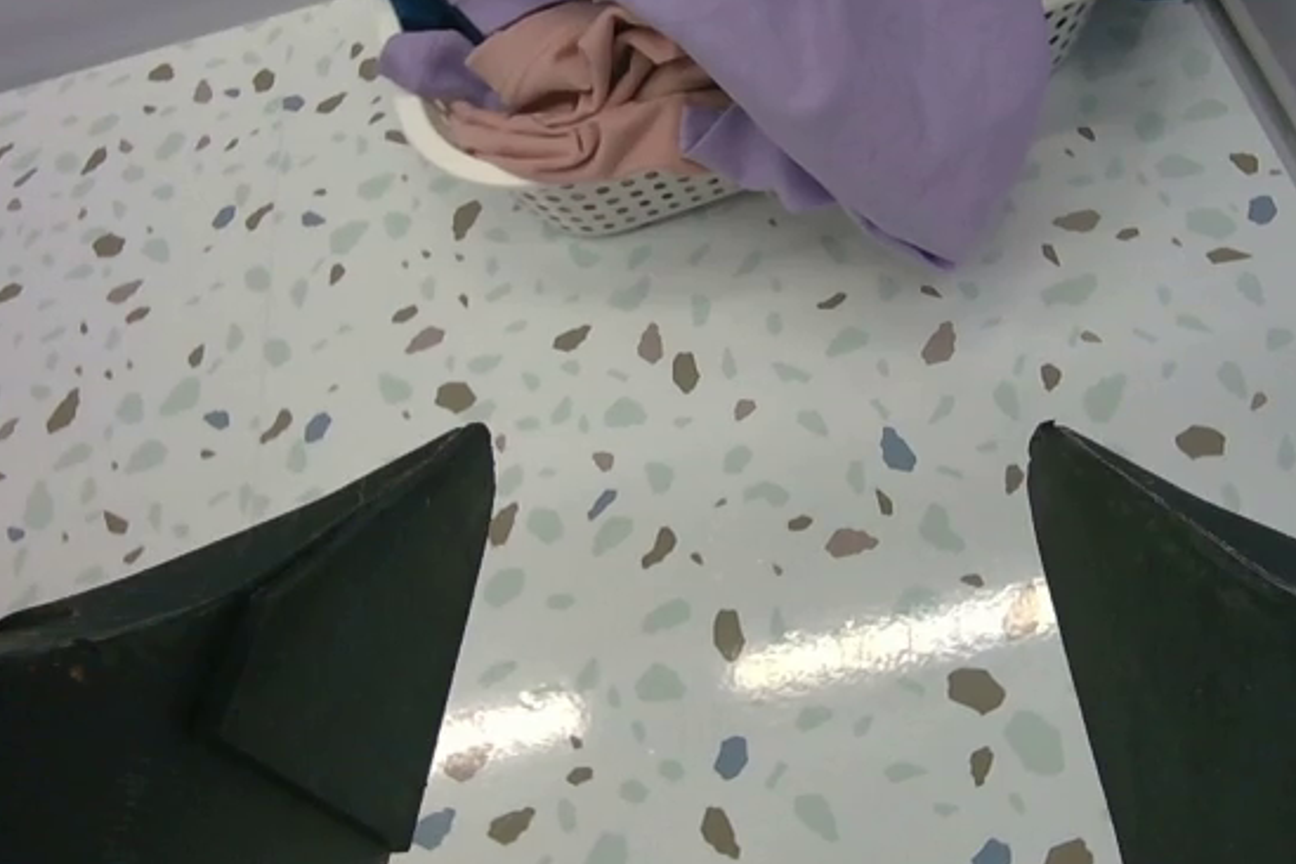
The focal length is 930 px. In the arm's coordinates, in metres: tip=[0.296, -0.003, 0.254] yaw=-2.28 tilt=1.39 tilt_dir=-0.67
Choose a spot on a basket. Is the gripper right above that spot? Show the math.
Basket: at (624, 204)
Going straight down, the gripper lands at: (876, 683)
Error right in the picture ≈ -0.102 m
Error up in the picture ≈ 0.205 m
Picture right, in the arm's axes = (cos(yaw), sin(yaw)) = (cos(-2.28), sin(-2.28)) = (-0.651, -0.759)
Picture up, in the arm's axes = (-sin(yaw), cos(yaw)) = (0.759, -0.651)
Move = error right * picture right + error up * picture up = -0.102 * (-0.651, -0.759) + 0.205 * (0.759, -0.651) = (0.222, -0.056) m
Goal = tip + move = (0.296, -0.003) + (0.222, -0.056) = (0.518, -0.059) m
Length of the move = sqrt(0.222^2 + (-0.056)^2) = 0.229 m
Lined up (within 0.02 m)? 0.229 >= 0.02, so no
